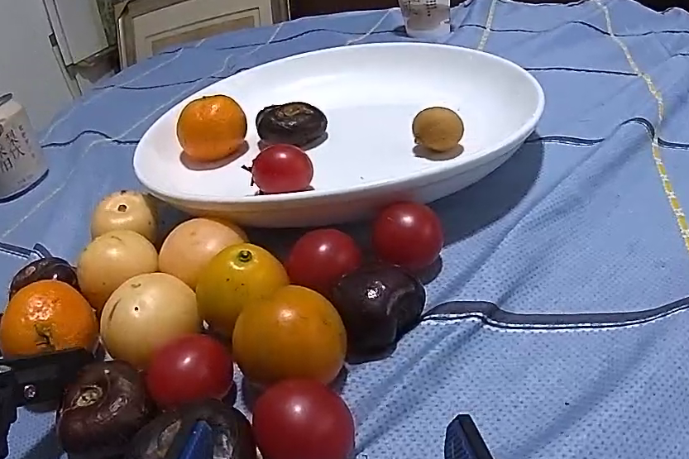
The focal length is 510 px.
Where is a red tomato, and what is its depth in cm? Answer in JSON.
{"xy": [303, 429], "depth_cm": 13.9}
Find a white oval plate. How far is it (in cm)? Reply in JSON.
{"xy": [494, 82], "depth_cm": 31.4}
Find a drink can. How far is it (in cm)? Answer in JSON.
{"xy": [6, 148], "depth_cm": 38.0}
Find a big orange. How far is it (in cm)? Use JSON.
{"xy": [47, 317], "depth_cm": 18.1}
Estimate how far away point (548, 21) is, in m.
0.532
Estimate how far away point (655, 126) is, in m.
0.267
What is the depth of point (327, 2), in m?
1.301
